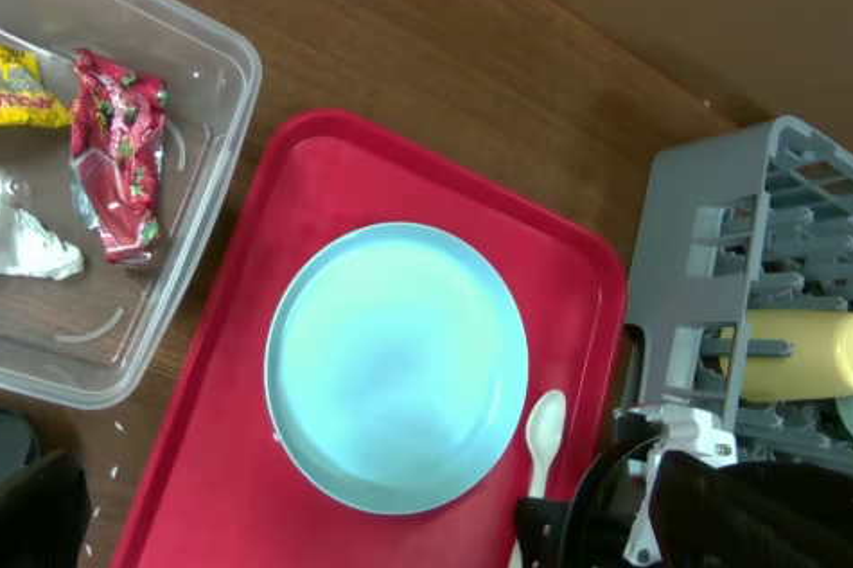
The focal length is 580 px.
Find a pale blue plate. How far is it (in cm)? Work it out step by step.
Position in the image: (395, 347)
Endpoints: (396, 223), (396, 513)
Size in the image = 513 - 223 = 290 px
True size ~ 18.6 cm
Distance from the camera = focal length * true size / size in the image = 580 * 18.6 / 290 = 37.2 cm
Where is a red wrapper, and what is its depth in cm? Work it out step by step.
Position in the image: (119, 105)
Endpoints: (112, 260), (121, 65)
Size in the image = sqrt((121 - 112)**2 + (260 - 65)**2) = 195 px
True size ~ 10.9 cm
Distance from the camera = focal length * true size / size in the image = 580 * 10.9 / 195 = 32.4 cm
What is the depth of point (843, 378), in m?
0.394
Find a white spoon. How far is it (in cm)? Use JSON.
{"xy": [546, 416], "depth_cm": 42.3}
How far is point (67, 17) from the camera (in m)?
0.295
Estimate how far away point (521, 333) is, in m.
0.411
